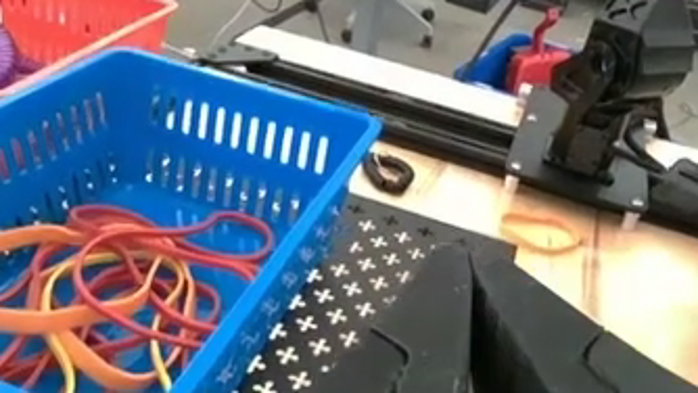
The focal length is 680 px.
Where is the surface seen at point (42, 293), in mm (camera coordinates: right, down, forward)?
(-92, 29, 215)

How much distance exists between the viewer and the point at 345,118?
0.247 metres

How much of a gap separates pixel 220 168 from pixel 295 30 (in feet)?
9.028

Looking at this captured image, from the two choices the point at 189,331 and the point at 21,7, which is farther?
the point at 21,7

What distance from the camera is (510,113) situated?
705mm

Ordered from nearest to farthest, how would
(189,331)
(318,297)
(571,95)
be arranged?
1. (189,331)
2. (318,297)
3. (571,95)

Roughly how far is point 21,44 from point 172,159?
0.126 m

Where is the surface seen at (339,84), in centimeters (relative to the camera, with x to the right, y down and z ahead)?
(-0.8, -11.4, 68.8)

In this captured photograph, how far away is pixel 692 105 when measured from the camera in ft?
9.828

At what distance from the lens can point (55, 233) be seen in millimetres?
234

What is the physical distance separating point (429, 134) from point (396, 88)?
112mm

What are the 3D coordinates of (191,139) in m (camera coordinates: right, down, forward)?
(-0.061, -0.023, 0.271)

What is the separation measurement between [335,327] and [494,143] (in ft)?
1.434

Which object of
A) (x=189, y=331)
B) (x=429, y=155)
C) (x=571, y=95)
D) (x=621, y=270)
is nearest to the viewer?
(x=189, y=331)

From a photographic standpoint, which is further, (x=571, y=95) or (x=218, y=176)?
(x=571, y=95)

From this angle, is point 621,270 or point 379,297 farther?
point 621,270

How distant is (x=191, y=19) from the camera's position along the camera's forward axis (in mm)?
2802

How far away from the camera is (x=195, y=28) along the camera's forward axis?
2.746m

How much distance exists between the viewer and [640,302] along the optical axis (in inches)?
19.12

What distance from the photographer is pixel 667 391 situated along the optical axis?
0.059 meters

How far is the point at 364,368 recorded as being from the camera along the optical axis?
0.067 meters

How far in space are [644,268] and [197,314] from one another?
407 mm

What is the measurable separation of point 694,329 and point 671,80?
200 mm
